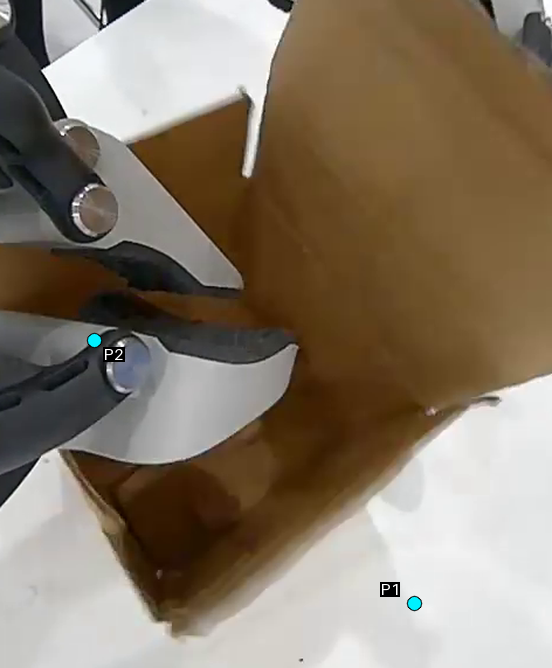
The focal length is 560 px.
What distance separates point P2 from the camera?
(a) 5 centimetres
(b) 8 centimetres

(b)

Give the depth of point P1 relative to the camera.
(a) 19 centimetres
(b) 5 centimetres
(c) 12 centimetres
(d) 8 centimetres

(a)

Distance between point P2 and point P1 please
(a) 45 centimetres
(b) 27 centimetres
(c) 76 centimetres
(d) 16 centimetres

(d)

